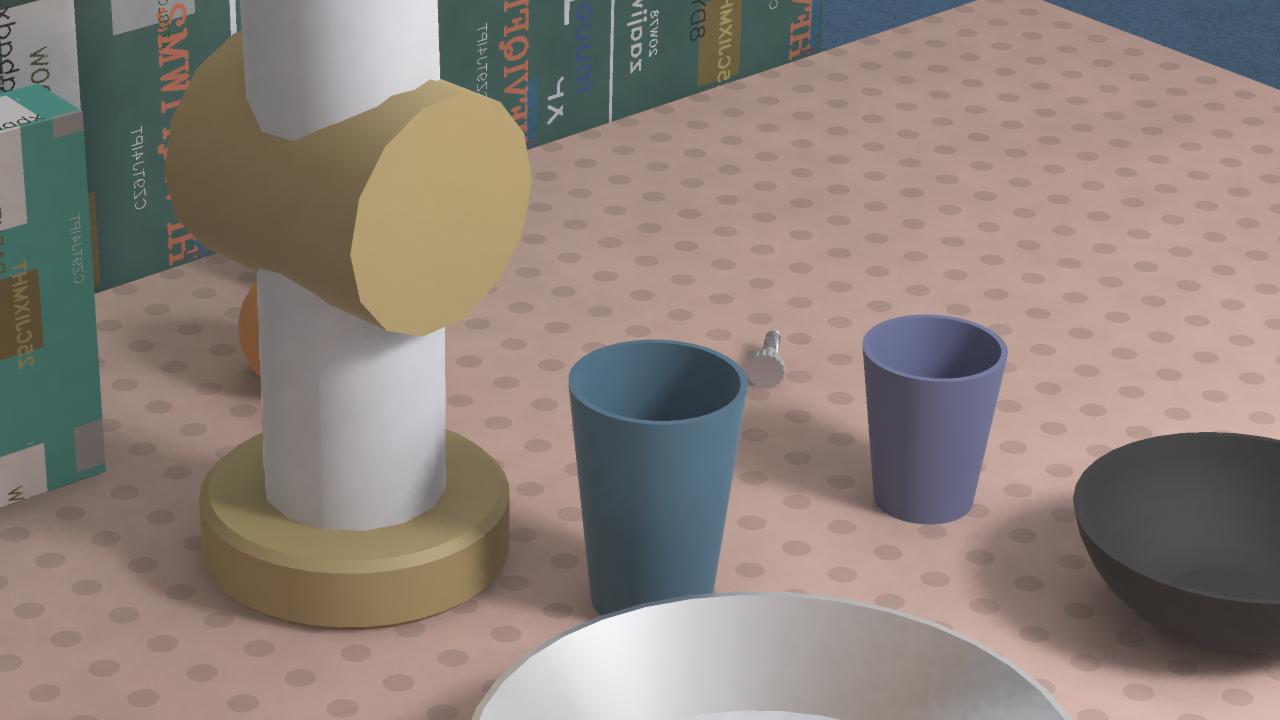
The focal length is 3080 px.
- estimated depth of the bolt at [767, 363]: 1.52 m.
- camera range to the cup at [930, 412]: 1.38 m.
- distance the spot at pixel [35, 299] to the spot at pixel [947, 402]: 0.41 m.
- the spot at pixel [476, 367] z distance from camera: 1.54 m.
- the spot at pixel [567, 719] depth value: 1.24 m.
- distance camera to the spot at pixel [79, 335]: 1.40 m.
- less depth (the spot at pixel [18, 28] vs the spot at pixel [947, 402]): The spot at pixel [947, 402].
